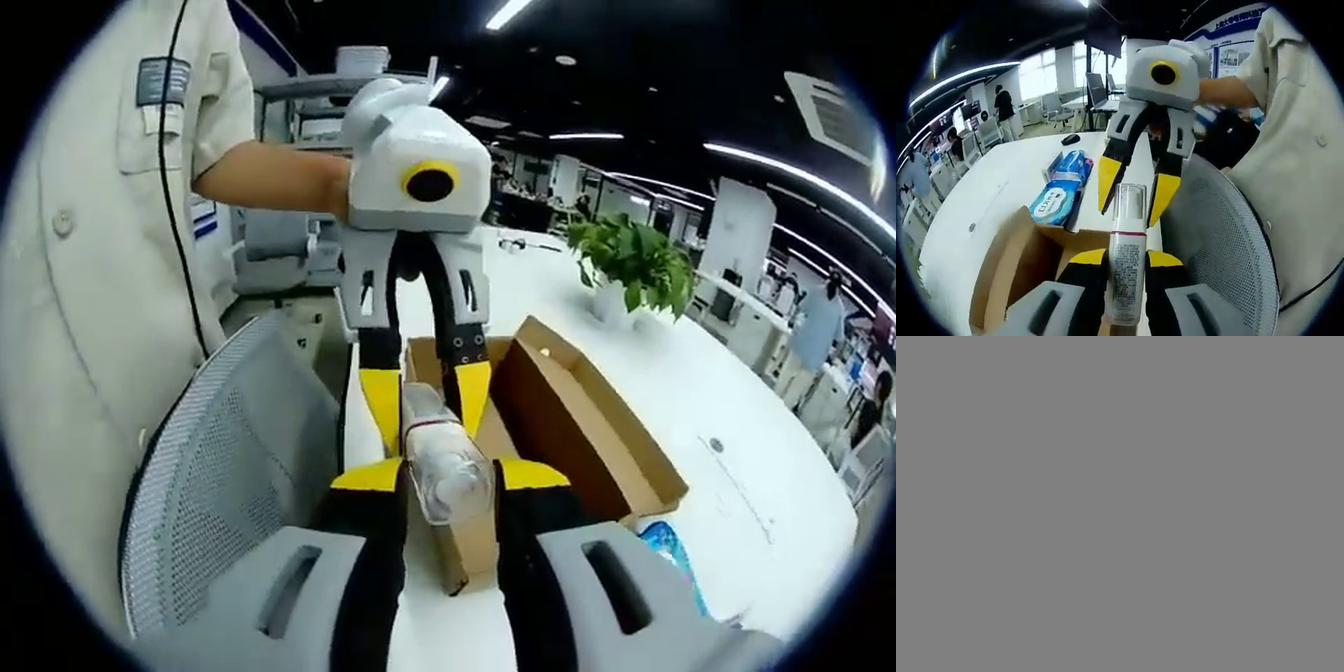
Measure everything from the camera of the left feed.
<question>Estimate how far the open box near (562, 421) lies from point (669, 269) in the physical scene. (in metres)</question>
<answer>They're about 0.525 metres apart.</answer>
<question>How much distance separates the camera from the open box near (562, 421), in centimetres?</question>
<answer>29.5 centimetres or so.</answer>
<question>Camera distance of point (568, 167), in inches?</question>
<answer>Its depth is about 212.6 inches.</answer>
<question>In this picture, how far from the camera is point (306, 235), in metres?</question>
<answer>That's 1.659 metres.</answer>
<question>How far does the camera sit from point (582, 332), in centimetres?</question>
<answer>Roughly 65.3 centimetres.</answer>
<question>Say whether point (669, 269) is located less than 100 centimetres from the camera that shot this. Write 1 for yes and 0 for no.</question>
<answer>1</answer>
